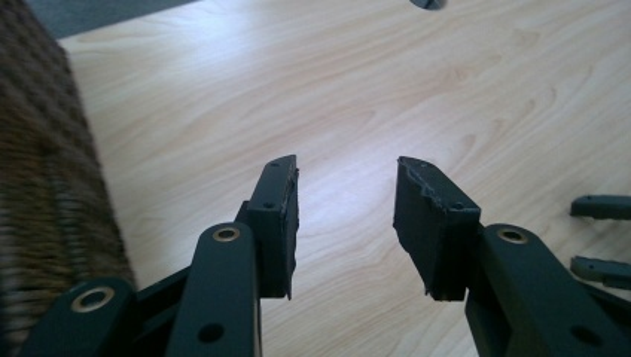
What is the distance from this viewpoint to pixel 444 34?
336 mm

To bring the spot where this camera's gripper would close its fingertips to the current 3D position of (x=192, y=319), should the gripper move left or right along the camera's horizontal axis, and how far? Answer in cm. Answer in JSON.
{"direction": "left", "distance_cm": 3.0}

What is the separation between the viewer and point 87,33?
0.928 feet

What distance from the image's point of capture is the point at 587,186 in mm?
281

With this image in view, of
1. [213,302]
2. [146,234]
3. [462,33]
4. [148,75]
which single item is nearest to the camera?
[213,302]

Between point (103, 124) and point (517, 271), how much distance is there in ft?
0.935

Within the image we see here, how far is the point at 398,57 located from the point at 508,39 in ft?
0.441

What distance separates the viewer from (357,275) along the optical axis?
22.7 cm

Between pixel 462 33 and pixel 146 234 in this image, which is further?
pixel 462 33

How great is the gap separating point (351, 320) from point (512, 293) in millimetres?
173

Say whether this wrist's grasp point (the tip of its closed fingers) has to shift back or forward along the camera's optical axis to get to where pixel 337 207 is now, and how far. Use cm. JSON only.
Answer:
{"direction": "forward", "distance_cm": 13.4}

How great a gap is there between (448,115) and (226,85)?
200 millimetres

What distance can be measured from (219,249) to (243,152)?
19.3 centimetres

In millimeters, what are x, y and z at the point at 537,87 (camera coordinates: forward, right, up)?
(322, 223, 92)

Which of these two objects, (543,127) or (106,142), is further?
(543,127)

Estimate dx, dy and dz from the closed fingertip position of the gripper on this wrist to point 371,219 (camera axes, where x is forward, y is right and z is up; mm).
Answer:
(133, 32, -29)

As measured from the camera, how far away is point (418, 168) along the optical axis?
9.9 cm

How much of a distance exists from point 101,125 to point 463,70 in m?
0.328

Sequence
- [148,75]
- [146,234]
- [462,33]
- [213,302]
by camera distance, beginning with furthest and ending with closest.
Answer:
[462,33], [148,75], [146,234], [213,302]

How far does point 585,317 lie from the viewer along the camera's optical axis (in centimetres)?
5.2

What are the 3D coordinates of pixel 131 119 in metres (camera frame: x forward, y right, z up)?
(0.255, -0.146, 0.047)

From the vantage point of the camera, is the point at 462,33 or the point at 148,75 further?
the point at 462,33

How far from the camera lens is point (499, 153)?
284mm

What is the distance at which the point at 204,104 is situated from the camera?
10.54 inches

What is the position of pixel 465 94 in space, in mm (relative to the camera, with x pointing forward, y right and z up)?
(306, 142, 80)

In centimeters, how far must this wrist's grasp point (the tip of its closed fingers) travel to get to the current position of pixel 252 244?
4.9

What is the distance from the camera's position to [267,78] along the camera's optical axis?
0.940 ft
